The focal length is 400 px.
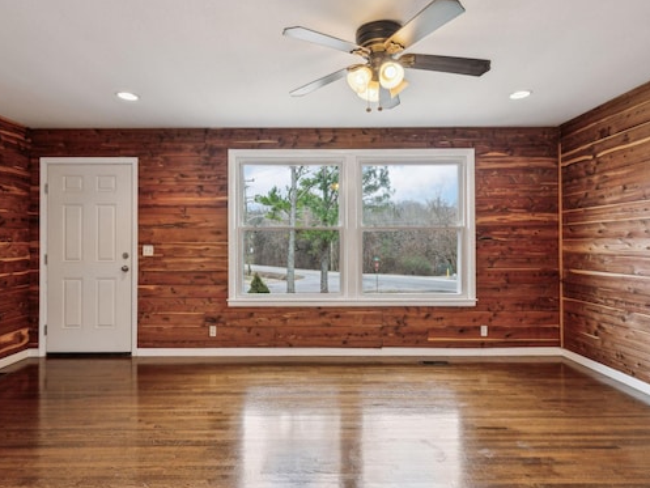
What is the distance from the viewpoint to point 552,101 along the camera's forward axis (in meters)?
3.63

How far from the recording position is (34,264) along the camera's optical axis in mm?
4096

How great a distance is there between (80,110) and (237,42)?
2036 millimetres

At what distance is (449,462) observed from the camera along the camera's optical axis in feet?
7.43

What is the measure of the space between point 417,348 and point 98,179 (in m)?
3.82

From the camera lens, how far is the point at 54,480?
6.45ft

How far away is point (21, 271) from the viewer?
157 inches

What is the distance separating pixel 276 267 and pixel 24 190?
9.08 ft

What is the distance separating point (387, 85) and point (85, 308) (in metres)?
3.77

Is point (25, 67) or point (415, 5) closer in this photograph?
point (415, 5)

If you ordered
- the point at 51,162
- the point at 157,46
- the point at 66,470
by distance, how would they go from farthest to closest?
1. the point at 51,162
2. the point at 157,46
3. the point at 66,470

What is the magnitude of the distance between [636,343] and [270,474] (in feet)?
10.4

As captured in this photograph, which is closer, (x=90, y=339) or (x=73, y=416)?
(x=73, y=416)

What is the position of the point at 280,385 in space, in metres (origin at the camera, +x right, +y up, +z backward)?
(-0.38, -1.19, -3.36)

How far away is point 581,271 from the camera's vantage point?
4101mm

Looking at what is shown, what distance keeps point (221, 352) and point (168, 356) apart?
56 centimetres

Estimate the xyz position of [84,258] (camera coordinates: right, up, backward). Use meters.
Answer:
(-2.57, -0.15, -4.12)

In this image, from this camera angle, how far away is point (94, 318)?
4.12 meters

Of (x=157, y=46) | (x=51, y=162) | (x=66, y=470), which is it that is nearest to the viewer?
(x=66, y=470)

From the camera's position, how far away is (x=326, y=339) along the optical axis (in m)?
4.25

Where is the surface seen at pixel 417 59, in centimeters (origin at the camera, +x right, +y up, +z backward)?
(49, 99, -221)

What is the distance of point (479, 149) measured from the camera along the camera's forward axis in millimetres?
4397

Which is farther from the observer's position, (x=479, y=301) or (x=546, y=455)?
(x=479, y=301)
